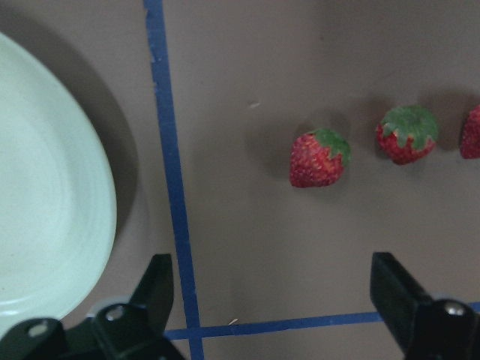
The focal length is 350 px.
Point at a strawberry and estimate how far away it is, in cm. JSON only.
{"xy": [320, 151], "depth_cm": 18.7}
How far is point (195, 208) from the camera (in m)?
0.222
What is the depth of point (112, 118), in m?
0.199
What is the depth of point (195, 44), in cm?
18.9
